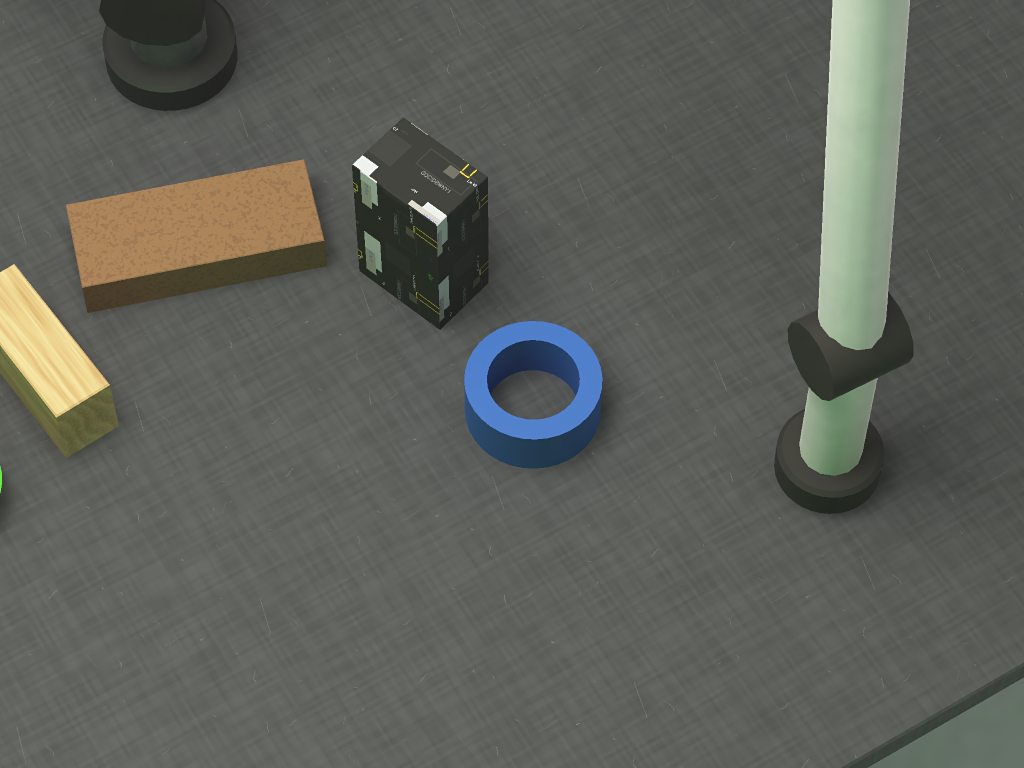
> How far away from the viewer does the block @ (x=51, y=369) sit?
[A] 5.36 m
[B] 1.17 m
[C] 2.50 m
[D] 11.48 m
C
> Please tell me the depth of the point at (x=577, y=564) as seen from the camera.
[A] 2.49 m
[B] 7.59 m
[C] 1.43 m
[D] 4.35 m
A
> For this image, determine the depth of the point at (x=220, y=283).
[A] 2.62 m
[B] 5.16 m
A
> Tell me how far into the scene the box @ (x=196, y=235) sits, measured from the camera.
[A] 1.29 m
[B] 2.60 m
B
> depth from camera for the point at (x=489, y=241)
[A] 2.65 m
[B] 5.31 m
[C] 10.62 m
A
